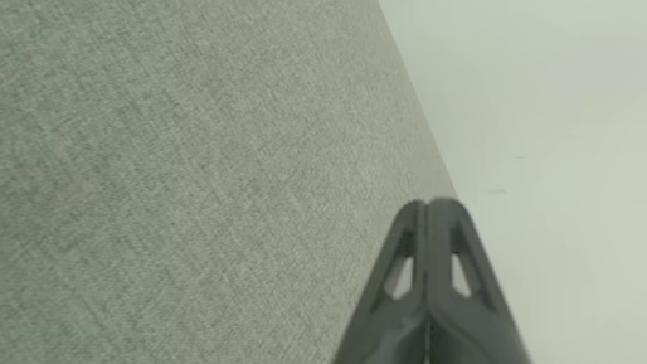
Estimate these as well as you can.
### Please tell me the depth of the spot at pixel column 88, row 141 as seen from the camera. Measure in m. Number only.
0.19

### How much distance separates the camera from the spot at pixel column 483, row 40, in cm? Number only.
60

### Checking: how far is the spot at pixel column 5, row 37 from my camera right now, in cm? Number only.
18

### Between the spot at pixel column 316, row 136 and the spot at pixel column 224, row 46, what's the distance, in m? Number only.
0.07

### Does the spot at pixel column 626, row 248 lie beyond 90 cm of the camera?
Nope.

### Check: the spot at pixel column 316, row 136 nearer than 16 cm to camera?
Nope.

